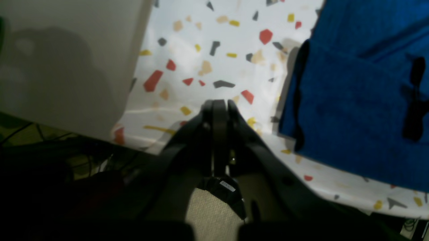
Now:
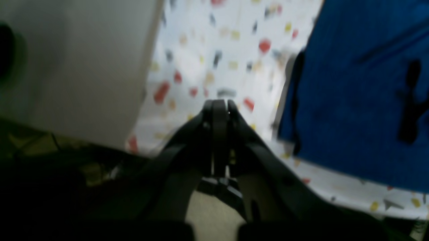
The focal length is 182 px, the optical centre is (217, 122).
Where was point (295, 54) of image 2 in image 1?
[298, 46]
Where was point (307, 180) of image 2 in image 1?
[309, 178]
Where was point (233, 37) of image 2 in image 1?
[232, 26]
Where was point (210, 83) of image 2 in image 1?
[206, 73]
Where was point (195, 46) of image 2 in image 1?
[191, 32]
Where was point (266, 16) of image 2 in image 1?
[268, 6]
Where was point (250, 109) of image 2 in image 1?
[250, 101]
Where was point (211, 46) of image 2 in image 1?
[209, 35]
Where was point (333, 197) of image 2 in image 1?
[337, 195]
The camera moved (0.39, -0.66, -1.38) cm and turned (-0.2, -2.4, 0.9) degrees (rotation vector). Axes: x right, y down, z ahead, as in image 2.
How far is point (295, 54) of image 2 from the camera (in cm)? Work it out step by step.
Same point in image 1: (298, 46)
Lens distortion: small
Without the rotation = (298, 46) rotated by (0.2, 2.4, -0.9) degrees = (306, 42)
Shift in y = 42 − 54 = -12 px
Pixels from centre = 42 − 122 = -80 px
Depth = (focal length × move down − pixels from centre × move ahead) / shift = (182 × (-0.66) − (-80) × (-1.38)) / (-12) = (-120.12 − 110.4) / (-12) = -230.52 / (-12) = 19.2 cm
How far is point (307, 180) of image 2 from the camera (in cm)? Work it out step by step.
Same point in image 1: (309, 178)
Lens distortion: small
Without the rotation = (309, 178) rotated by (0.2, 2.4, -0.9) degrees = (320, 177)
Shift in x = 320 − 307 = 13 px
Pixels from centre = 320 − 217 = 103 px
Depth = (focal length × move right − pixels from centre × move ahead) / shift = (182 × 0.39 − 103 × (-1.38)) / 13 = (70.98 − (-142.14)) / 13 = 213.12 / 13 = 16.4 cm
